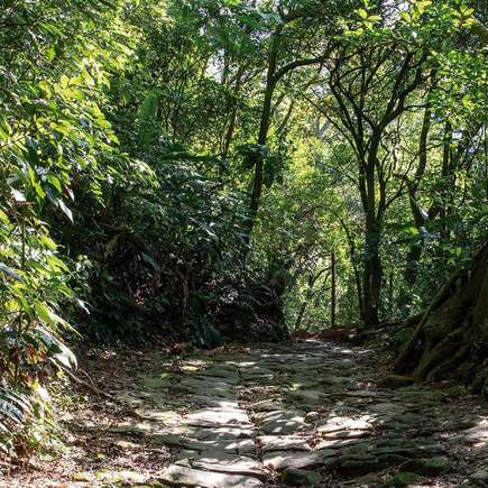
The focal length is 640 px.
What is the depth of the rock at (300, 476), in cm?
450.4
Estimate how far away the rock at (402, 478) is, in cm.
425.8
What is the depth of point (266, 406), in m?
7.00
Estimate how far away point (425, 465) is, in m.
4.48
